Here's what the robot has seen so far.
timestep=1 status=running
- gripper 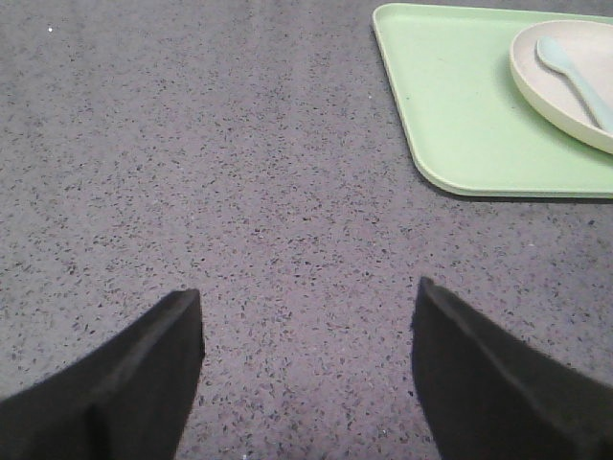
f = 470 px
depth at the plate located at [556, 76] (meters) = 0.427
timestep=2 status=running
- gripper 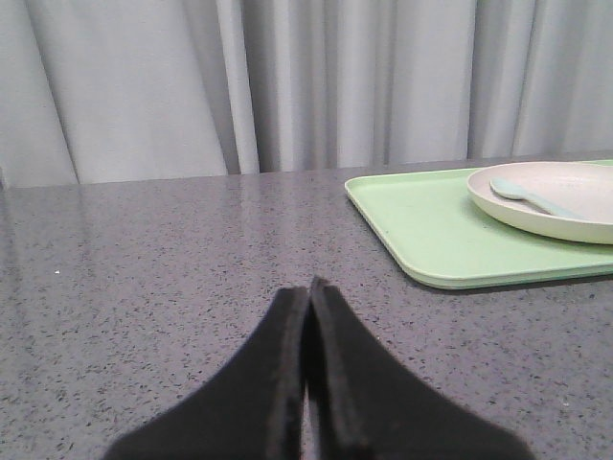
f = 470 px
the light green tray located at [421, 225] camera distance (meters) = 0.440
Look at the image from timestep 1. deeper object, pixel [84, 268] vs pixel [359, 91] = pixel [359, 91]
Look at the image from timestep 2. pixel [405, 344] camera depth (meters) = 0.272
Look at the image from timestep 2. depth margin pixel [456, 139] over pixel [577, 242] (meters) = 0.297
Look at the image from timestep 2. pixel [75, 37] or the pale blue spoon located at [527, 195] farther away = pixel [75, 37]
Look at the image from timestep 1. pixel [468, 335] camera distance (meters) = 0.089
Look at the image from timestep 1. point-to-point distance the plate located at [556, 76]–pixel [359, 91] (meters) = 0.184
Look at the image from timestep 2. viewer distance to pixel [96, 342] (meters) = 0.285
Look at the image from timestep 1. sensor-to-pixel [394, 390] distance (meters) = 0.229
